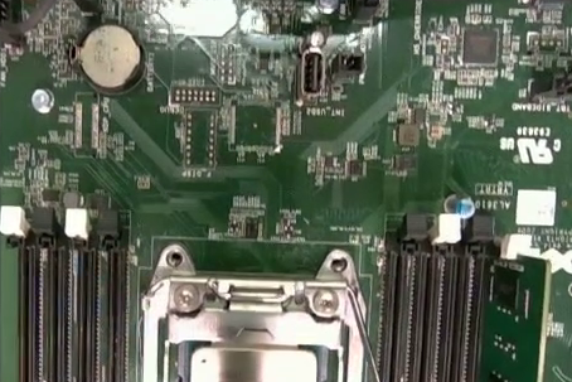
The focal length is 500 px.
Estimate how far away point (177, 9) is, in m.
0.17
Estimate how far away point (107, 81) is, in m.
0.16
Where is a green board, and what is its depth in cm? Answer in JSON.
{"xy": [219, 164], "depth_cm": 16.8}
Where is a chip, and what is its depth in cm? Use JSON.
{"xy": [480, 42], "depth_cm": 16.3}
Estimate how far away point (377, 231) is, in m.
0.17
